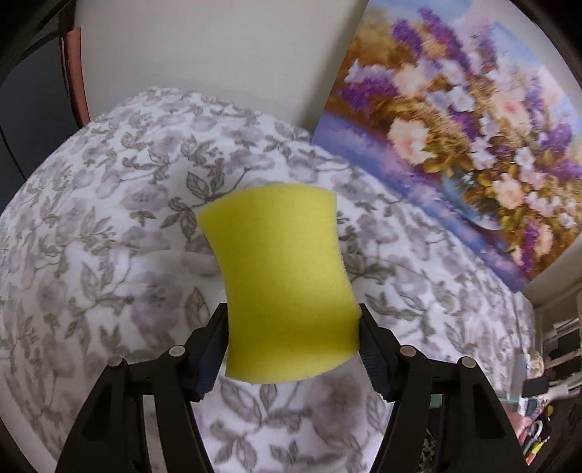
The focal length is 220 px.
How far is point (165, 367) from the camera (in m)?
0.06
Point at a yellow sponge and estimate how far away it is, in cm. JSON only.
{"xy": [294, 311], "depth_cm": 9.3}
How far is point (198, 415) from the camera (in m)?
0.15
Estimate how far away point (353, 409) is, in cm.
18.3
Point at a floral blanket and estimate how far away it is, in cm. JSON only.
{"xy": [108, 265], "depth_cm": 19.4}
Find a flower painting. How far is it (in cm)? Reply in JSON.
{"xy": [441, 104], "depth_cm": 22.2}
